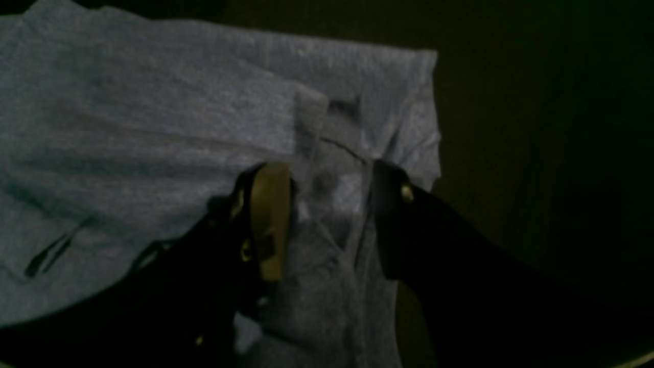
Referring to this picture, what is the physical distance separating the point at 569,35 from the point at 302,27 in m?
0.197

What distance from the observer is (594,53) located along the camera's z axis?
0.676 ft

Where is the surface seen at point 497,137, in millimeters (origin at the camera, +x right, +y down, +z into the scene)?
(117, -32, 193)

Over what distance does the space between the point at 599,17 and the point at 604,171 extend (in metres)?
0.117

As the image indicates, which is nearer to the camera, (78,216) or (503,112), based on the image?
(78,216)

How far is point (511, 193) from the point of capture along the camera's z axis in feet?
0.638

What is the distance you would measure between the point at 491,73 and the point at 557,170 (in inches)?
3.37

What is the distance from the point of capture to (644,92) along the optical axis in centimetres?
21.2

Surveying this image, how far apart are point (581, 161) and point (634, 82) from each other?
0.080m

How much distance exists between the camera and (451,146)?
186mm

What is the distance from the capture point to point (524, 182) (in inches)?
7.73

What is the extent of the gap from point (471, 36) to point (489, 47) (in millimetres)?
15

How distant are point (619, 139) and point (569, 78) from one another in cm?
6.1

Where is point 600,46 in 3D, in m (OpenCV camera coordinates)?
(0.205, -0.104, 0.207)

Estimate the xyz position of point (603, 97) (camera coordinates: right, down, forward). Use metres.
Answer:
(0.206, -0.065, 0.207)

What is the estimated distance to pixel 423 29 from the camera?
0.183 meters

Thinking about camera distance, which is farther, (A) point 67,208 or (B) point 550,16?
(B) point 550,16

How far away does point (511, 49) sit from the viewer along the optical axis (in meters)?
0.196

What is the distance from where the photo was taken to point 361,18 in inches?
6.87

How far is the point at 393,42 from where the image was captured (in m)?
0.178

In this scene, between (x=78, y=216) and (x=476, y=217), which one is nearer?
(x=78, y=216)
